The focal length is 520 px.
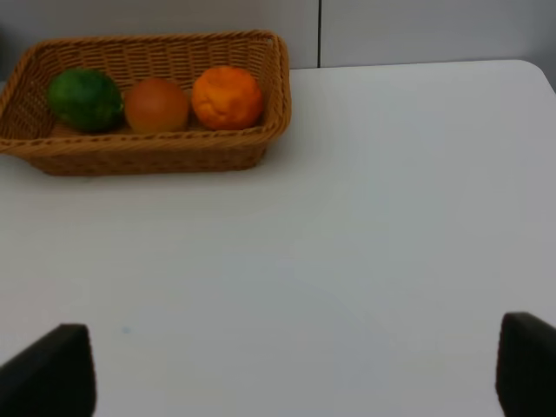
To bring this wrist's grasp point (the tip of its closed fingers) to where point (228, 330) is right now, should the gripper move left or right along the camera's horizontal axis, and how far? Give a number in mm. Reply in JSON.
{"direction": "left", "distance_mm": 43}

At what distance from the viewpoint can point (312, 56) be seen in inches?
26.10

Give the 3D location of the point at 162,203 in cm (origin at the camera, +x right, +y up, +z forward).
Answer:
(-11.3, 0.9, 52.3)

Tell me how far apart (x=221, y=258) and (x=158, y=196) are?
0.11 metres

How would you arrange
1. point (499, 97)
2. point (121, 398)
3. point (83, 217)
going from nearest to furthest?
point (121, 398)
point (83, 217)
point (499, 97)

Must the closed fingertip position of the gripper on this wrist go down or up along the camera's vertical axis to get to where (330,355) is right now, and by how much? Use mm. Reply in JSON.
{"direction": "down", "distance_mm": 80}

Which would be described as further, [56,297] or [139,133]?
[139,133]

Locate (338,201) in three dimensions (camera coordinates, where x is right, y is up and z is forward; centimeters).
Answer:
(6.2, 1.1, 51.6)

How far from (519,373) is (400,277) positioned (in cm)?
34.7

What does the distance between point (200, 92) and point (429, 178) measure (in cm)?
25.2

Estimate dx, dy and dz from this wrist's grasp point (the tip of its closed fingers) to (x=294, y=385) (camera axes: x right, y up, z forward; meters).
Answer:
(0.009, -0.097, 0.269)

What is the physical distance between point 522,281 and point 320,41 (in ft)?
1.22

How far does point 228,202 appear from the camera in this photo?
0.52 meters

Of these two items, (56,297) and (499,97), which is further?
(499,97)

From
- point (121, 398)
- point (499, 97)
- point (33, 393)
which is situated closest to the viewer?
point (33, 393)

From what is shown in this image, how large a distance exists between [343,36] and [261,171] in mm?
219

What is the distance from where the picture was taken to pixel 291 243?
48.2 cm

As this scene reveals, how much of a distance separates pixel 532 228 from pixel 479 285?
3.47 inches

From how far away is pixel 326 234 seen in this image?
1.598 ft

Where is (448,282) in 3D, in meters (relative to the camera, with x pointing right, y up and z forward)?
(0.146, -0.060, 0.445)

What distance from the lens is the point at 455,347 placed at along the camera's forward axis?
15.91 inches

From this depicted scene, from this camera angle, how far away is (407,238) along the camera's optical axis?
1.574 ft

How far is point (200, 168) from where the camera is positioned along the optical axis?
0.54 meters

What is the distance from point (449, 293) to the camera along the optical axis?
438mm

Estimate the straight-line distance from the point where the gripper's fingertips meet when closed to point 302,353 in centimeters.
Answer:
29.7

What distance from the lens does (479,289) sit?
439 mm

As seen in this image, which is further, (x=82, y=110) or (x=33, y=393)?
(x=82, y=110)
